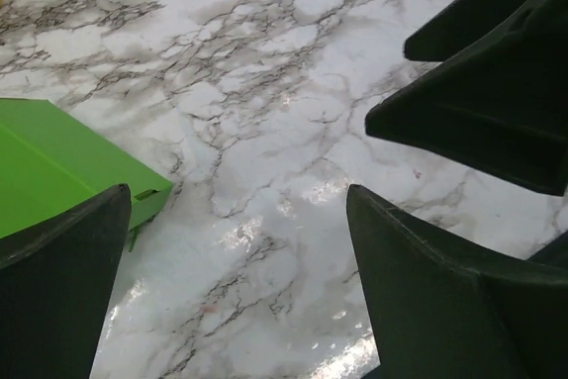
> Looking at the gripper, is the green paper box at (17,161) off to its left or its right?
Left
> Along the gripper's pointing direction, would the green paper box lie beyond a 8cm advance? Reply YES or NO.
NO
